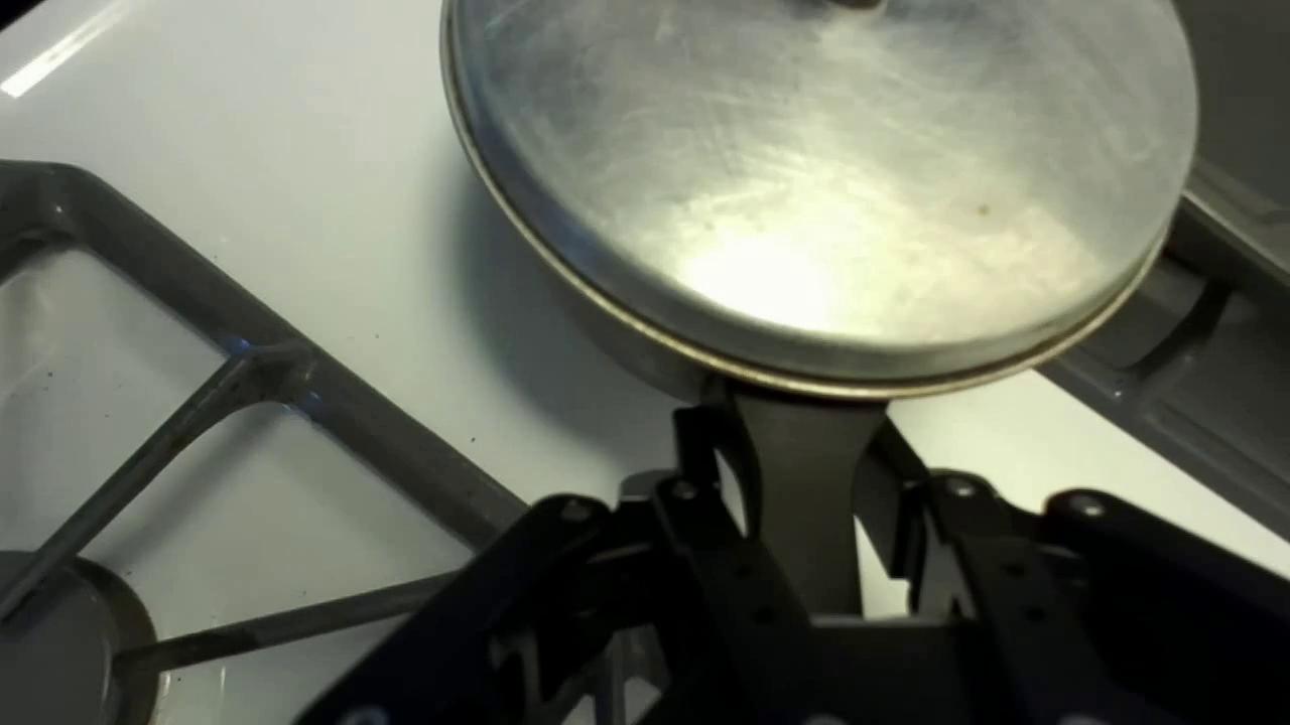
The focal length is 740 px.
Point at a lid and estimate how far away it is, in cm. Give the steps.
Pixel: (858, 189)
Endpoints: (495, 190), (1180, 190)
Apparent size = 1180 − 495 = 685 px
Real size ≈ 13.5 cm
Depth = focal length × real size ÷ apparent size = 740 × 13.5 ÷ 685 = 14.6 cm
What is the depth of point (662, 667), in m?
0.208
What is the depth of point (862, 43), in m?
0.149
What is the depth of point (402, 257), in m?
0.251
